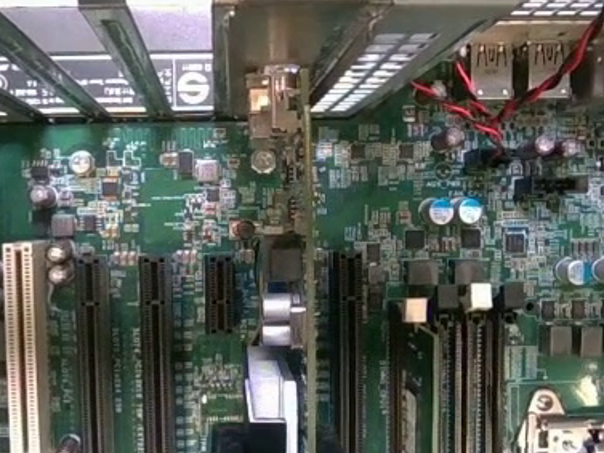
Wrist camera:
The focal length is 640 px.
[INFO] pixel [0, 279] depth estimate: 190 mm.
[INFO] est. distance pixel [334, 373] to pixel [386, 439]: 30 mm.
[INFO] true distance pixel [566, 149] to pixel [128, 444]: 167 mm.
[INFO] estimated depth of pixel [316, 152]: 206 mm.
